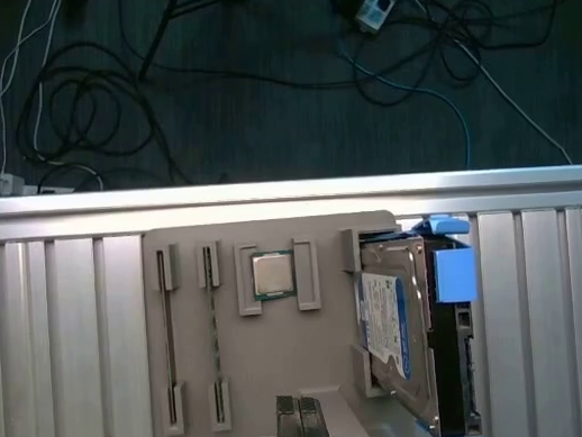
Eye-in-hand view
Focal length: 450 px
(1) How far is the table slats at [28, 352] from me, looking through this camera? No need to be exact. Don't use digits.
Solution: thirty-five centimetres
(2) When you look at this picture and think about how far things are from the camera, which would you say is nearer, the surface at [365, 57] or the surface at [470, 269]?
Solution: the surface at [470, 269]
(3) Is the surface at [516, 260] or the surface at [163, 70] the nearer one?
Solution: the surface at [516, 260]
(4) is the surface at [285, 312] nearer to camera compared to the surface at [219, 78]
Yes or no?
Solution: yes
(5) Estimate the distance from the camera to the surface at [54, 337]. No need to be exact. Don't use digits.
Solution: thirty-five centimetres
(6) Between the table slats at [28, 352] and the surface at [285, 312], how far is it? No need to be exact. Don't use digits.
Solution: twenty-one centimetres
